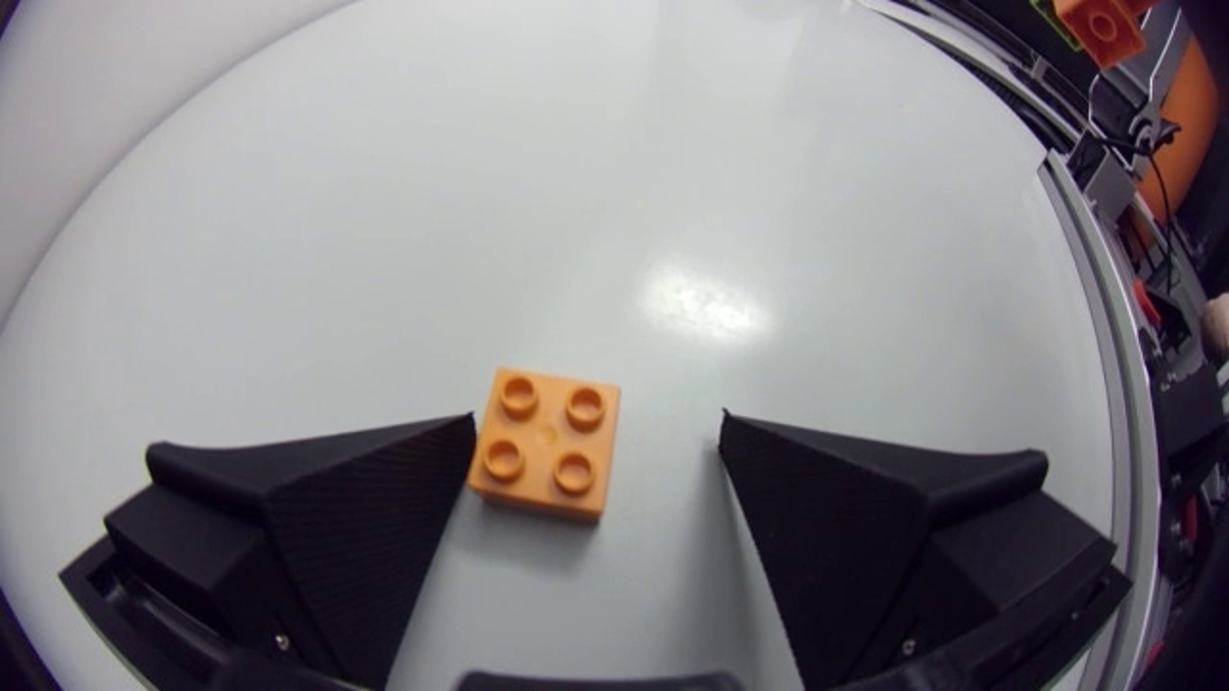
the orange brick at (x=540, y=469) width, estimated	3.0 cm
